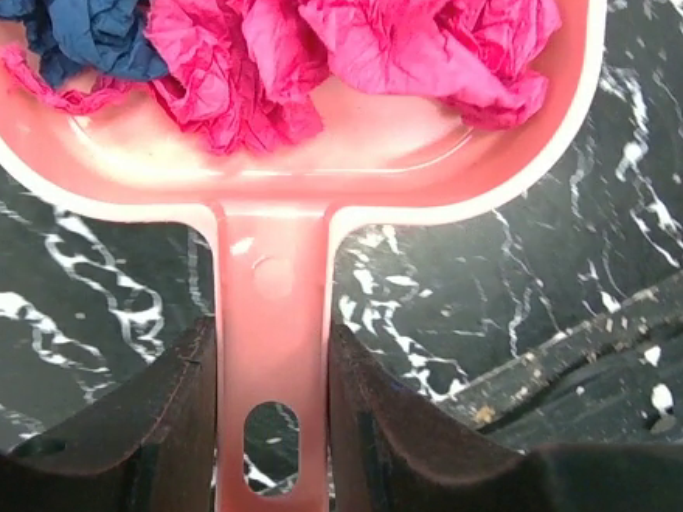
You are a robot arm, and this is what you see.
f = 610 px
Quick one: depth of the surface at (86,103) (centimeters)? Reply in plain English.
From the lens, the surface at (86,103) is about 13.5 centimeters away.
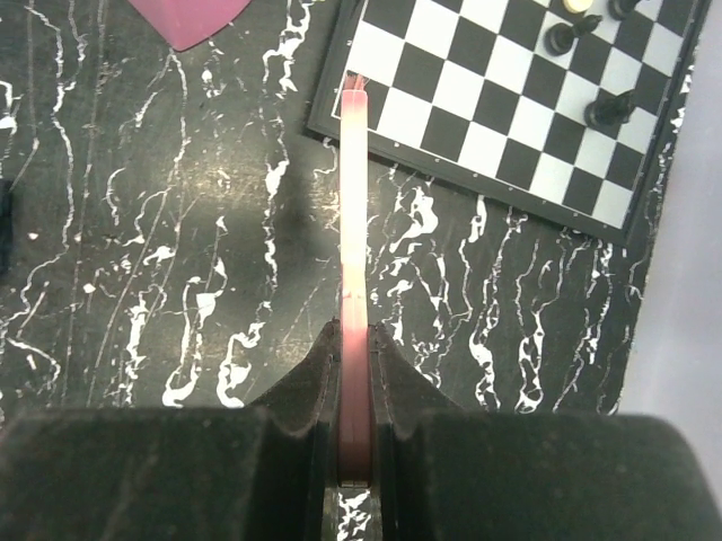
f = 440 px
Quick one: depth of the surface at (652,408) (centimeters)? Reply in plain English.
From the lens, the surface at (652,408) is about 45.2 centimeters away.
